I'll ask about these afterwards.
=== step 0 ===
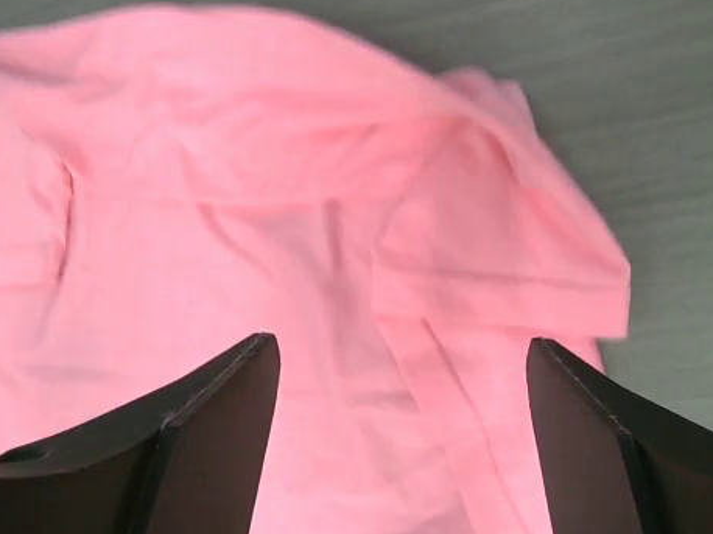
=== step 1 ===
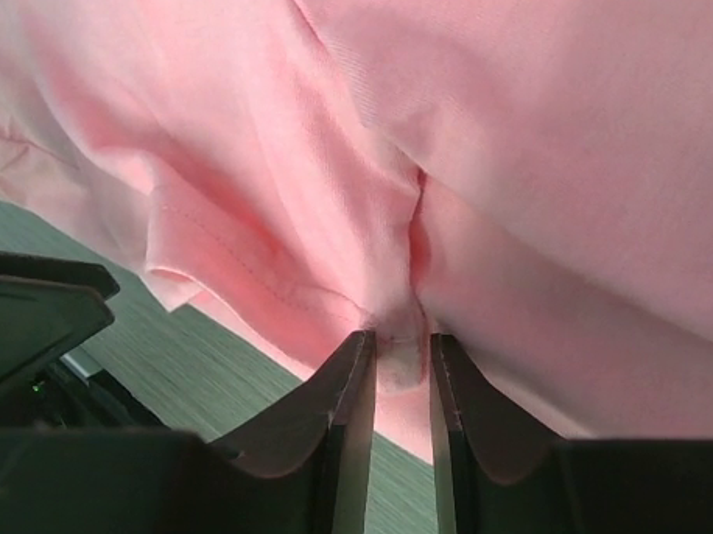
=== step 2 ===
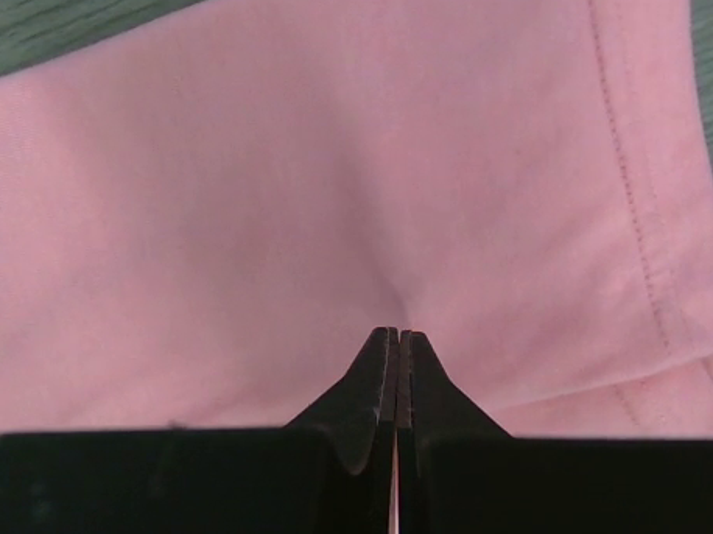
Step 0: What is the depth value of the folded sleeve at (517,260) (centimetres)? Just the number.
28.6
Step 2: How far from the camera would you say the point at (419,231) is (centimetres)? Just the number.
15.9
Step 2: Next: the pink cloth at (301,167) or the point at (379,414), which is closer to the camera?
point at (379,414)
